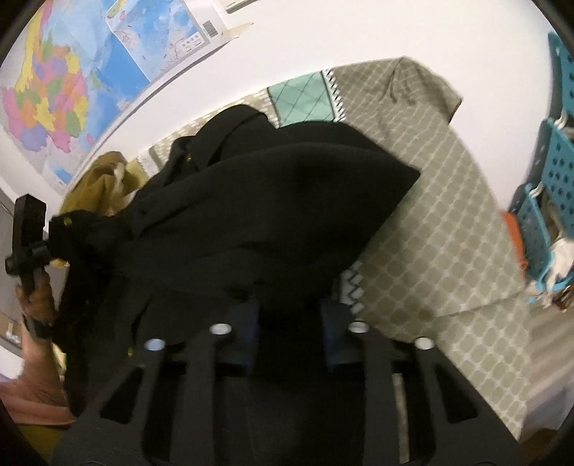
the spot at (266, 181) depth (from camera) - 13.8 centimeters
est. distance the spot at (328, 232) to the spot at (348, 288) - 3.7 centimeters
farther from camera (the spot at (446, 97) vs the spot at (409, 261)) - The spot at (446, 97)
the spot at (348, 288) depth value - 12.9 centimeters
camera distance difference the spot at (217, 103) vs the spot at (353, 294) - 19.2 centimeters
